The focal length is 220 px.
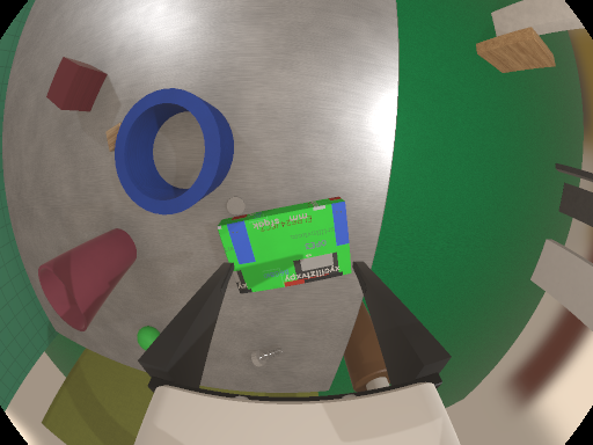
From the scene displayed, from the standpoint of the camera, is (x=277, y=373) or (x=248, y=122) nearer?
(x=248, y=122)

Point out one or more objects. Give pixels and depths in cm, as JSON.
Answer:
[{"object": "ball", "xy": [147, 336], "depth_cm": 22.2}, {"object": "cup", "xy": [87, 276], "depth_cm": 12.0}, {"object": "coin", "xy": [235, 205], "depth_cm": 20.1}, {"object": "box", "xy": [287, 245], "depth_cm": 19.7}]

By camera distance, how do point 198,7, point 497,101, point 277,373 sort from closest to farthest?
point 198,7 → point 277,373 → point 497,101

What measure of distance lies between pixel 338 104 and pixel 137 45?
0.762 feet

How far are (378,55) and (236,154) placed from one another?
0.573ft

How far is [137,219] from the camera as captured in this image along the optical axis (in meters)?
0.198

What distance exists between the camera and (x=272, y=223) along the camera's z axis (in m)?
0.189

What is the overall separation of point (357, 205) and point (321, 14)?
20.4cm

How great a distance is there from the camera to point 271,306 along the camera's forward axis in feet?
0.809

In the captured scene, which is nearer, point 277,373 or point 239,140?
point 239,140

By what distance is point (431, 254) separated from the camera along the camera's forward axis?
1133mm

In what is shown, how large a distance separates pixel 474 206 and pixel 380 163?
1.356m

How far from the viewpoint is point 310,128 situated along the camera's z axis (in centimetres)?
18.4

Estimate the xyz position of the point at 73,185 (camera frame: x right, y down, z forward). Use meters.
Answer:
(-0.292, -0.048, 0.173)

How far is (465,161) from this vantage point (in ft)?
3.130

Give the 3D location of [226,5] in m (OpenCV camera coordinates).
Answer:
(-0.071, -0.219, 0.131)

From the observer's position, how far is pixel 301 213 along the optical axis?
0.188 metres

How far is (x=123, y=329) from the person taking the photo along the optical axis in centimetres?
25.4
